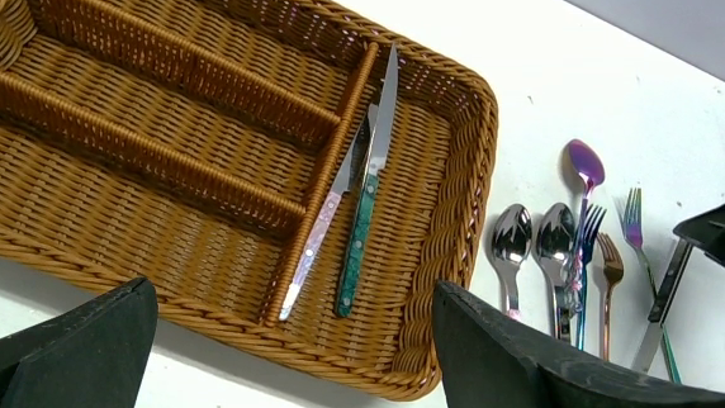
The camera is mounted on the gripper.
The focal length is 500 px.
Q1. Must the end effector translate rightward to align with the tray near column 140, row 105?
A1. no

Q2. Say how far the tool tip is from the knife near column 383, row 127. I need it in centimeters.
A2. Approximately 29.2 cm.

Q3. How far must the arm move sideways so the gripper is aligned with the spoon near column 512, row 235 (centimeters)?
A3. Maybe 18.6 cm to the right.

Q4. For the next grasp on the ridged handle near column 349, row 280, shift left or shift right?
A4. Right, as far as I can tell.

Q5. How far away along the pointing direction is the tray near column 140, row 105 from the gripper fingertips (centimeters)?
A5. 25.1 cm in the pointing direction.

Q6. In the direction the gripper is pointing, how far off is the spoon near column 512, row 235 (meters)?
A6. Around 0.201 m to go.

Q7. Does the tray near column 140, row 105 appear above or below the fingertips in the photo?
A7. The tray near column 140, row 105 appears above the fingertips in the photo.

